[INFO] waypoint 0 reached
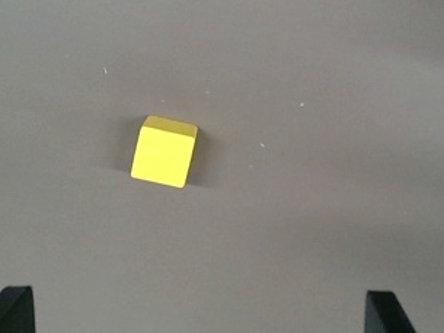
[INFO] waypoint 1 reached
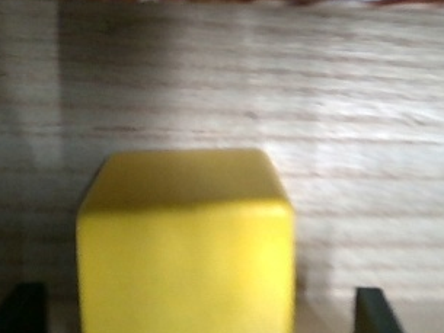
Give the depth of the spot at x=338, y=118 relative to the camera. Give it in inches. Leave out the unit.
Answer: 7.0
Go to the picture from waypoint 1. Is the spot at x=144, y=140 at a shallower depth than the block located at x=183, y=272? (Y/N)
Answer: N
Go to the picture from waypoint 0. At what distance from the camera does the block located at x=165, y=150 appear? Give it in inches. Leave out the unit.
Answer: 20.1
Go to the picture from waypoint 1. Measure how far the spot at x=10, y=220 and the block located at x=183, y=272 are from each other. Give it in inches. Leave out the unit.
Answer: 2.9
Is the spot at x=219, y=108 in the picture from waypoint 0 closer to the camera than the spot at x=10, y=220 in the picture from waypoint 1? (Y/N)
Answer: N
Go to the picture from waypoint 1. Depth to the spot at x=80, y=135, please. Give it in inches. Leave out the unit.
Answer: 6.9
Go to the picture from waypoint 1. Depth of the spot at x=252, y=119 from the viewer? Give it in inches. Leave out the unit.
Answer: 6.9
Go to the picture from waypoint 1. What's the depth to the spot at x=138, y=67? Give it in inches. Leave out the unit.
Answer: 6.7
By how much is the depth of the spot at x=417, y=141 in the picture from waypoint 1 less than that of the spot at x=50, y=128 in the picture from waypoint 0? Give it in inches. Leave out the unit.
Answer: 14.9
